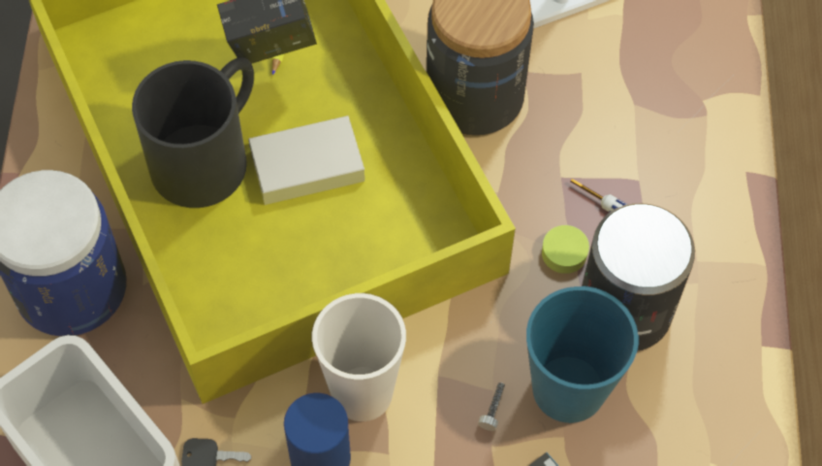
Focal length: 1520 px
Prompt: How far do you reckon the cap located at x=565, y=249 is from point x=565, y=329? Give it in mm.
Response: About 89 millimeters

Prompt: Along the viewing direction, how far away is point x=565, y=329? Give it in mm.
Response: About 1134 millimeters

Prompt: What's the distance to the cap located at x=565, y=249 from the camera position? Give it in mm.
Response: About 1200 millimeters

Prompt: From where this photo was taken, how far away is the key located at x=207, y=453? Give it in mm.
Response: About 1128 millimeters

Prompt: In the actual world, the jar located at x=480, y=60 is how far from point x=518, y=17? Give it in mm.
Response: About 44 millimeters

